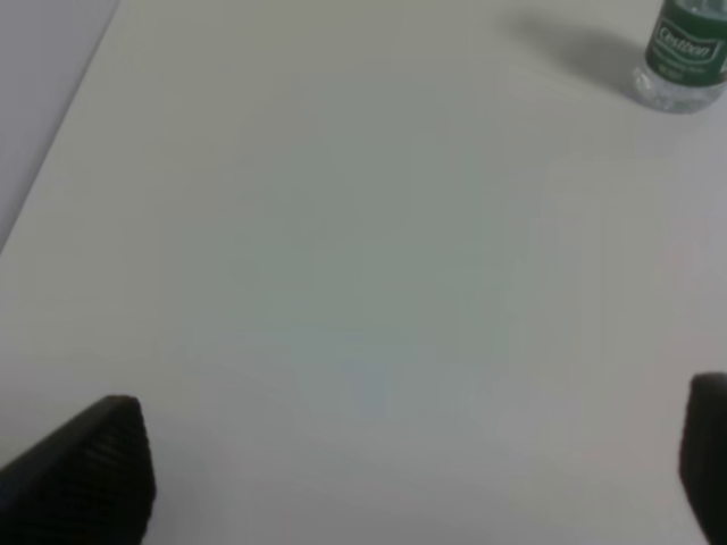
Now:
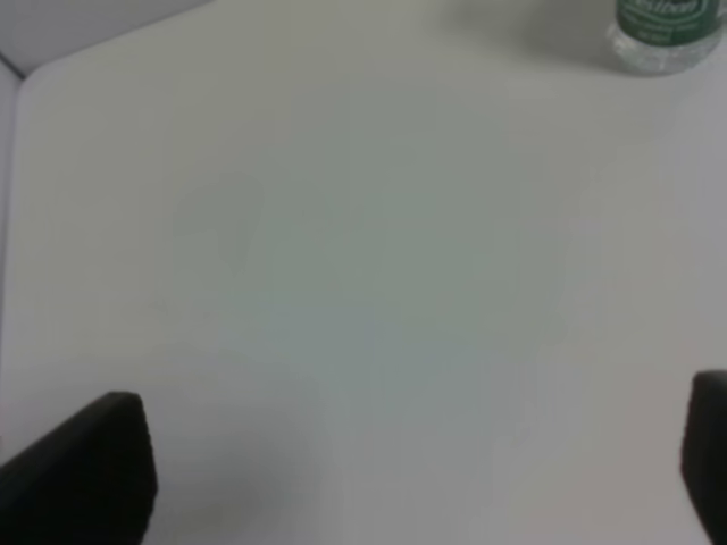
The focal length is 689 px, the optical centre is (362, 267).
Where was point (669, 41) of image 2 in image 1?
[681, 80]
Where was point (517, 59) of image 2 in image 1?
[563, 73]
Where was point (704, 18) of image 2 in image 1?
[712, 67]
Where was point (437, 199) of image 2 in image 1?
[474, 140]
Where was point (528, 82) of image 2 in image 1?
[567, 89]
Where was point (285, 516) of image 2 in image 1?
[286, 301]
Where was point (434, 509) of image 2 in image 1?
[405, 325]
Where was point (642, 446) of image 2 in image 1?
[576, 327]
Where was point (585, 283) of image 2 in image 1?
[568, 220]
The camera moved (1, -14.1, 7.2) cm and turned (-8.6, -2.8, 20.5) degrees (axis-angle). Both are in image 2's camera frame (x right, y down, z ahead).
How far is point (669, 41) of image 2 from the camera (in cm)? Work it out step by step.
Match in image 1: (681, 80)
Lens distortion: small
Without the rotation = (681, 80) rotated by (8.6, 2.8, -20.5) degrees = (632, -159)
Shift in y = -159 − 41 = -200 px
Pixels from centre = -159 − 267 = -426 px
Depth = (focal length × move down − pixels from centre × move ahead) / shift = (689 × (-14.1) − (-426) × 7.2) / (-200) = (-9714.9 − (-3067.2)) / (-200) = -6647.7 / (-200) = 33.2 cm
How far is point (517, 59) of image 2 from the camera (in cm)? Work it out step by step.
Match in image 1: (563, 73)
Lens distortion: small
Without the rotation = (563, 73) rotated by (8.6, 2.8, -20.5) degrees = (507, -117)
Shift in y = -117 − 59 = -176 px
Pixels from centre = -117 − 267 = -384 px
Depth = (focal length × move down − pixels from centre × move ahead) / shift = (689 × (-14.1) − (-384) × 7.2) / (-176) = (-9714.9 − (-2764.8)) / (-176) = -6950.1 / (-176) = 39.5 cm
